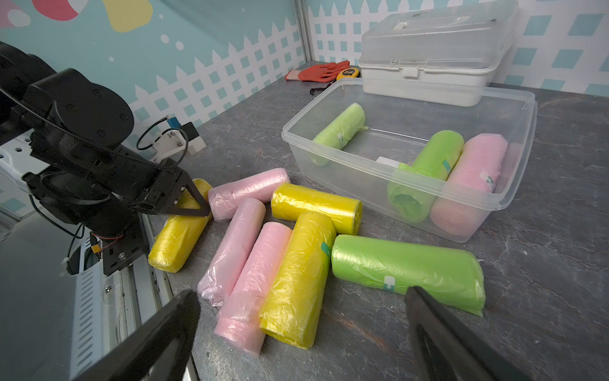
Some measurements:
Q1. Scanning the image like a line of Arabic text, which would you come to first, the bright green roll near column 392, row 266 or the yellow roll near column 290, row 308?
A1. the bright green roll

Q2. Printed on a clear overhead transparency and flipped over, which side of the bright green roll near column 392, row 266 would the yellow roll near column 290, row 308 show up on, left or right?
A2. right

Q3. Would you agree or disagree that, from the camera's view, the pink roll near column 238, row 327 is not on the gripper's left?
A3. disagree

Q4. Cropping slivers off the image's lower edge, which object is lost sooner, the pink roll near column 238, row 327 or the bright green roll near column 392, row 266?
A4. the pink roll

